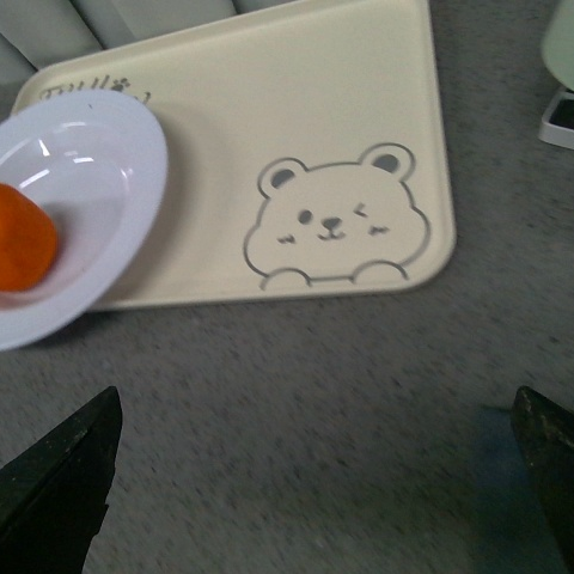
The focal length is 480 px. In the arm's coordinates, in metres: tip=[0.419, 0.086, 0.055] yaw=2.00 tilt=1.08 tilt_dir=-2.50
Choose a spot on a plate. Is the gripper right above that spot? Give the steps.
Plate: at (84, 154)
Spot straight below the gripper: (398, 492)
Error right in the picture ≈ -0.223 m
Error up in the picture ≈ 0.266 m
Picture right, in the arm's axes = (cos(yaw), sin(yaw)) = (cos(2.00), sin(2.00)) = (-0.416, 0.909)
Picture up, in the arm's axes = (-sin(yaw), cos(yaw)) = (-0.909, -0.416)
Move = error right × picture right + error up × picture up = -0.223 × (-0.416, 0.909) + 0.266 × (-0.909, -0.416) = (-0.149, -0.313) m
New position = tip + move = (0.419, 0.086) + (-0.149, -0.313) = (0.270, -0.227) m
Length of the move = √((-0.149)² + (-0.313)²) = 0.347 m
Lined up (within 0.02 m)? 0.347 ≥ 0.02, so no
